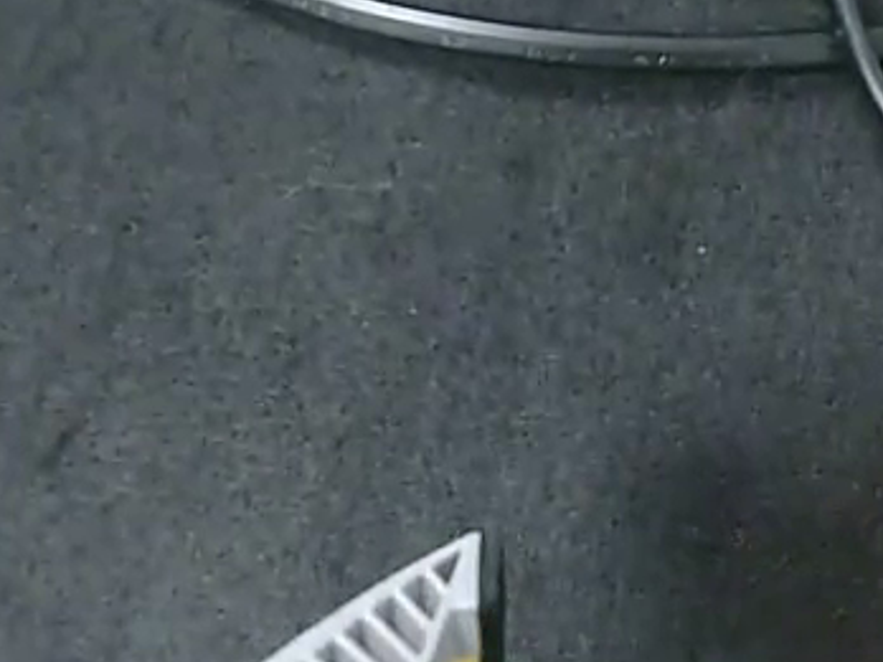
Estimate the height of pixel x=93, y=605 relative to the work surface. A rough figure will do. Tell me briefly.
It's 0.00m up.
